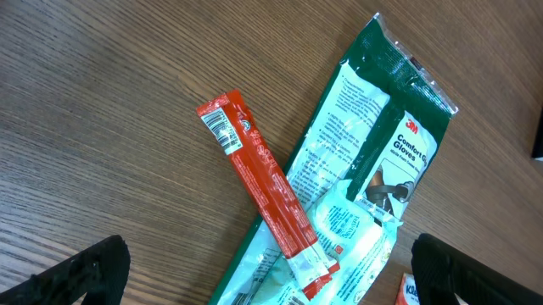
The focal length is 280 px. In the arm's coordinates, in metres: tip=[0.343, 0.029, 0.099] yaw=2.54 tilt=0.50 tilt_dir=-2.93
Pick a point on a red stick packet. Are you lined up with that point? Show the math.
Red stick packet: pixel (225, 114)
Where the gripper would land: (215, 184)
Error right in the image ≈ 0.005 m
Error up in the image ≈ 0.051 m
Image right, in the arm's axes = (cos(yaw), sin(yaw)) = (cos(2.54), sin(2.54)) = (-0.824, 0.566)
Image up, in the arm's axes = (-sin(yaw), cos(yaw)) = (-0.566, -0.824)
Move = error right × image right + error up × image up = 0.005 × (-0.824, 0.566) + 0.051 × (-0.566, -0.824) = (-0.033, -0.039) m
Target = tip + move = (0.343, 0.029) + (-0.033, -0.039) = (0.310, -0.010) m
Length of the move = √((-0.033)² + (-0.039)²) = 0.051 m
Lined up (within 0.02 m)? 0.051 ≥ 0.02, so no
